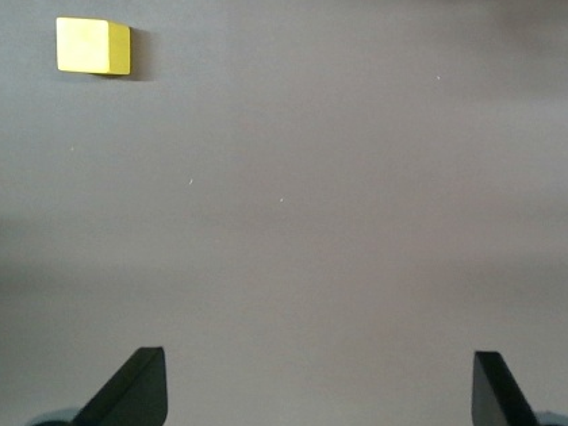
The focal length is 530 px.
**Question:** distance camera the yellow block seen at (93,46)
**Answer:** 485 mm

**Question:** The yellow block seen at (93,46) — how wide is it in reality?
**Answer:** 68 mm

